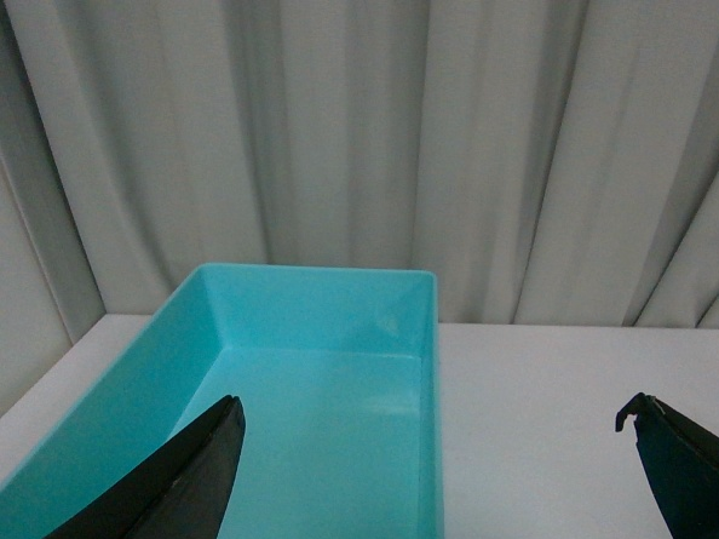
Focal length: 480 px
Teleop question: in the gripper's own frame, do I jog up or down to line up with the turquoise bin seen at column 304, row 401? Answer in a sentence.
In gripper coordinates, pointing straight at the turquoise bin seen at column 304, row 401 requires the gripper to move down.

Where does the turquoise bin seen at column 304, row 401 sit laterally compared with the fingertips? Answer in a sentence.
Relative to the jaws, the side-to-side position of the turquoise bin seen at column 304, row 401 is 3.4 in left.

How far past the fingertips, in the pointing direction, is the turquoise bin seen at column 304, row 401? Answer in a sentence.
The forward distance from the fingertips along the gripper's pointing direction to the turquoise bin seen at column 304, row 401 is 10.7 in.

